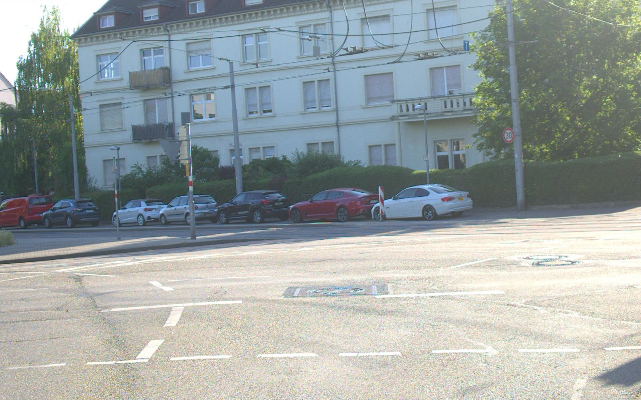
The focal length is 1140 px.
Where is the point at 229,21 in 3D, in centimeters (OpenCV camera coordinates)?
(-592, -1152, 7576)

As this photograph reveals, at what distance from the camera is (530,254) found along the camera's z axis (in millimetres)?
18553

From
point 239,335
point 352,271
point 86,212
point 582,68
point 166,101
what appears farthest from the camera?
point 166,101

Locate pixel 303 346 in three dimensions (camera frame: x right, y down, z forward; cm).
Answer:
(-12, 130, 992)

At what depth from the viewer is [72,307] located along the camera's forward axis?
13.9m

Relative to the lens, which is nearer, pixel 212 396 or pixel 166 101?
pixel 212 396

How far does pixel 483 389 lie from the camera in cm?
800

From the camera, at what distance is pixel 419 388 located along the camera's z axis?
8.08 m

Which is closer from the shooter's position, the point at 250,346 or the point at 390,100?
the point at 250,346

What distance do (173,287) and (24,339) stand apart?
430cm

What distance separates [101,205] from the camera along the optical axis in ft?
217

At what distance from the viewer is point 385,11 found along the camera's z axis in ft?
230

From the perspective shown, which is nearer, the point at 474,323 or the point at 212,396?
the point at 212,396

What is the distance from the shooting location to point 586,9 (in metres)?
47.8

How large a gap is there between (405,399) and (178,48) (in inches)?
2836

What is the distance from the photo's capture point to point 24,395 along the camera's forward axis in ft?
27.1

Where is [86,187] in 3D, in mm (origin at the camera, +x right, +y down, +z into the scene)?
(-14489, -524, 71564)

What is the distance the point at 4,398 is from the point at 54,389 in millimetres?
365

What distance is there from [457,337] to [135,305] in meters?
4.75

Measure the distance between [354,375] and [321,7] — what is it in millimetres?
64955

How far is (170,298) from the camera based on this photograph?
14394 mm

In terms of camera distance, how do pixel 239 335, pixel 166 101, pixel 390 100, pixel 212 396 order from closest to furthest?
pixel 212 396, pixel 239 335, pixel 390 100, pixel 166 101

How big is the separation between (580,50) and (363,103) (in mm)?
24473
